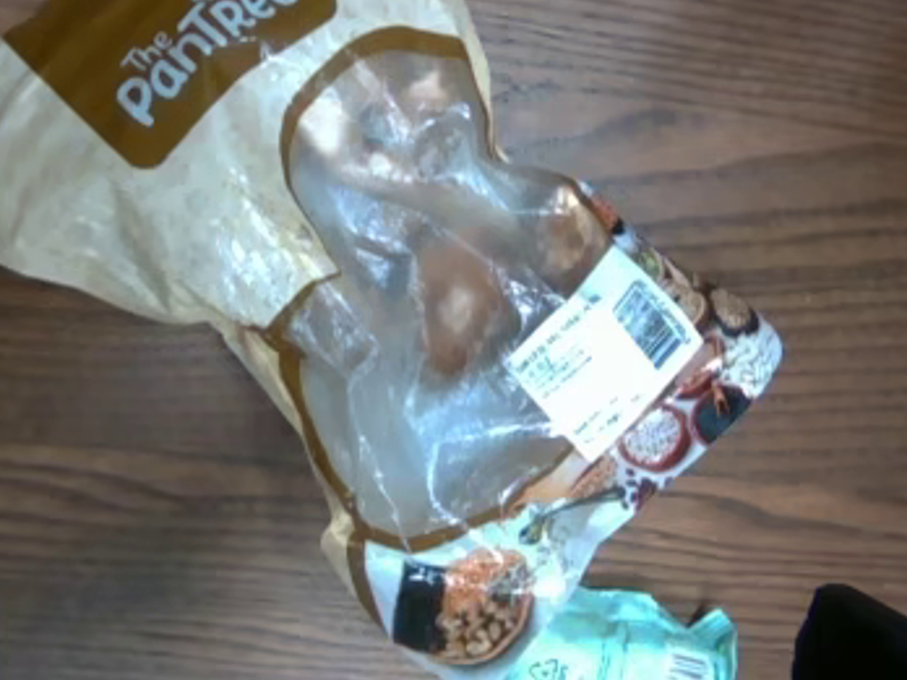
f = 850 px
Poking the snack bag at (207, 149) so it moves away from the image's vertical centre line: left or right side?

right

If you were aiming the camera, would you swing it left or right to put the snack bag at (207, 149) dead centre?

left

